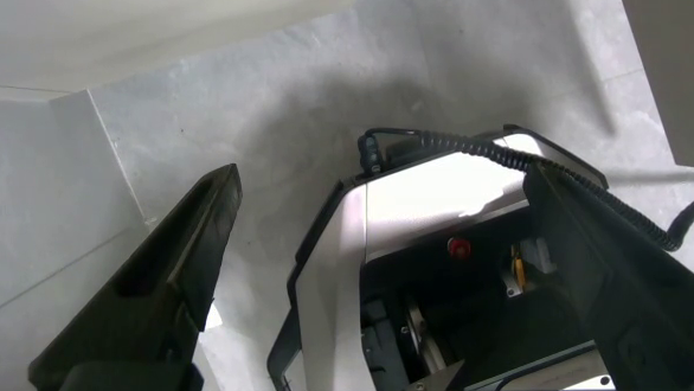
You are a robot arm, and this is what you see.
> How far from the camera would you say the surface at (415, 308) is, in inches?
Around 20.9 inches
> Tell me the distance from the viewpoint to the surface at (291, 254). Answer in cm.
Around 71.2 centimeters
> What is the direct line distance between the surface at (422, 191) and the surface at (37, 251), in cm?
Around 44.4 centimeters
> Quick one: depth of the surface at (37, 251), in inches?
Around 17.5 inches
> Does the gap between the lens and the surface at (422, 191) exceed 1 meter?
No
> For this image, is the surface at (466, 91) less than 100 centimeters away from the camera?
Yes
